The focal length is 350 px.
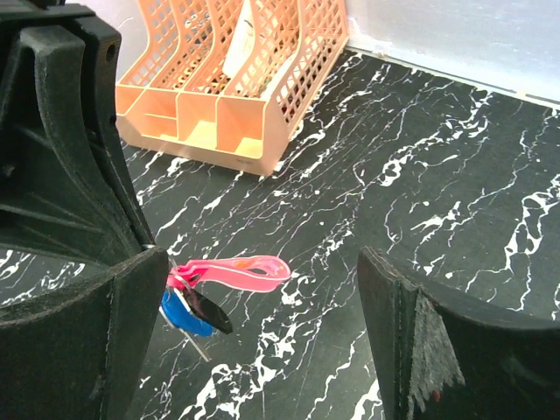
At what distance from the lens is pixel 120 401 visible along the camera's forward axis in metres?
0.100

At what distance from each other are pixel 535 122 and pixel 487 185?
0.360ft

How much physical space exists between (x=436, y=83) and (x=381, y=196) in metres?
0.207

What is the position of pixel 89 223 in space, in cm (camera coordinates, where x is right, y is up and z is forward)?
(-8.9, -0.5, 16.0)

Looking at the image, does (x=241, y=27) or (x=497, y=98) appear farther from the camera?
(x=241, y=27)

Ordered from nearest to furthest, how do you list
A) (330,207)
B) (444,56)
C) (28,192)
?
1. (28,192)
2. (330,207)
3. (444,56)

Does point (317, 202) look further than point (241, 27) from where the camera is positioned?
No

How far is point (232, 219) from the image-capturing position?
48.3 centimetres

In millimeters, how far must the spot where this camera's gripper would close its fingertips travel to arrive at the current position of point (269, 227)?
307

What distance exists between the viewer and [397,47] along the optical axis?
551 mm

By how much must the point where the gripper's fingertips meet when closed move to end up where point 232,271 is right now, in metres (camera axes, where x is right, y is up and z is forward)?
(-0.022, -0.020, 0.068)

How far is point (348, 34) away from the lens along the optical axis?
599mm

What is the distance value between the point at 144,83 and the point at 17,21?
0.583 m

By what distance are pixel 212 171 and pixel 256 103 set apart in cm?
13.7

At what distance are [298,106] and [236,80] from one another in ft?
0.332

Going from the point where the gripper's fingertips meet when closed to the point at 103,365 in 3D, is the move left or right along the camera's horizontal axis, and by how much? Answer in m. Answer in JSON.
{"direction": "left", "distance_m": 0.039}

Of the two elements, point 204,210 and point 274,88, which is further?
point 204,210

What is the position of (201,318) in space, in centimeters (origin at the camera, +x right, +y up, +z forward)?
(-4.5, -6.0, 19.4)

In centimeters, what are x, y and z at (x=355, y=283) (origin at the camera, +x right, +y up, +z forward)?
(8.3, -7.9, 38.3)

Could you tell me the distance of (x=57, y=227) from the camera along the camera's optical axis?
6.40 inches

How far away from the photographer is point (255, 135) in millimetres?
538

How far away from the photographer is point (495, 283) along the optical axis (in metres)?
0.339

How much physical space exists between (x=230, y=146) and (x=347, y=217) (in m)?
0.220

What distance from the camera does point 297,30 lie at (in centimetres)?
61.2

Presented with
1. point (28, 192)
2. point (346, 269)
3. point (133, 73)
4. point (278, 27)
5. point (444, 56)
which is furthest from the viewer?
point (133, 73)

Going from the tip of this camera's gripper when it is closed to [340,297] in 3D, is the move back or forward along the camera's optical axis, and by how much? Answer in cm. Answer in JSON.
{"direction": "forward", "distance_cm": 23.1}

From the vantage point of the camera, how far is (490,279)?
342 millimetres
